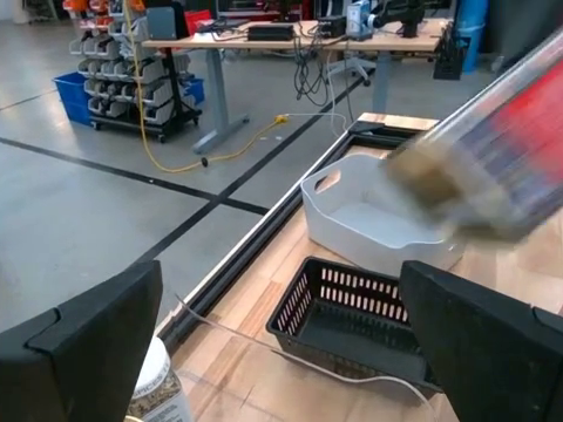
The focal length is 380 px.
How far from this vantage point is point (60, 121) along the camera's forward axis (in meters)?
3.501

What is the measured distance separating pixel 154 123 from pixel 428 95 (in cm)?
235.7

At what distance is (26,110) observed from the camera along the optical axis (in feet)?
12.540

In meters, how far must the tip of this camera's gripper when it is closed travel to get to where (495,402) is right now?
0.055

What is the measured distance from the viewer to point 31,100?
410.9 cm

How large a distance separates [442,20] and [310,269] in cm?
221.7

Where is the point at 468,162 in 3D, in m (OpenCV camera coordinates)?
(0.058, -0.015, 0.123)

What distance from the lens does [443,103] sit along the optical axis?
325.1 centimetres

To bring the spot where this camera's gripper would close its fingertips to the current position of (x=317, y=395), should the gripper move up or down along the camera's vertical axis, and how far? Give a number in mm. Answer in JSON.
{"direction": "down", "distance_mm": 149}

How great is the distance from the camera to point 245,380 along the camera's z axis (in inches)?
14.24

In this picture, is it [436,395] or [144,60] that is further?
[144,60]

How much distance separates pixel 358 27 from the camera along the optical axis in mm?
1986

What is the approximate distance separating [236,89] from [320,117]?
1233mm

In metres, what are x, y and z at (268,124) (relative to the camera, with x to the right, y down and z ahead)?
(-0.121, -0.719, 3.181)

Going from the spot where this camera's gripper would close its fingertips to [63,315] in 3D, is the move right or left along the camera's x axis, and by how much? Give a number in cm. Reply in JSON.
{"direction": "left", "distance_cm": 4.2}

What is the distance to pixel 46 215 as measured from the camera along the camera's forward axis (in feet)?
7.094

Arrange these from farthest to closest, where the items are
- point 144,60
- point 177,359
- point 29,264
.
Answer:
1. point 144,60
2. point 29,264
3. point 177,359

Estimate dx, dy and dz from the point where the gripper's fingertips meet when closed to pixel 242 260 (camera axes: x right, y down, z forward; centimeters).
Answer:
(-5.2, 4.4, 37.7)

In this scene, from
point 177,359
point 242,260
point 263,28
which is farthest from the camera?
point 263,28

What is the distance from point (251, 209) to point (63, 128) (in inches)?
91.84

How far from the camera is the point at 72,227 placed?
2040 mm

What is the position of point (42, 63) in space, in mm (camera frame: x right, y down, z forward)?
(-3292, -2032, 4947)

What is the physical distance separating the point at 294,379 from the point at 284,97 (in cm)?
359.3

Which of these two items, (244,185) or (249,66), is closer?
(244,185)

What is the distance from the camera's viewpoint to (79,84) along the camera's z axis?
3151 millimetres

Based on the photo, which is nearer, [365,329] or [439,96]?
[365,329]

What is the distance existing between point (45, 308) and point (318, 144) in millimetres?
2026
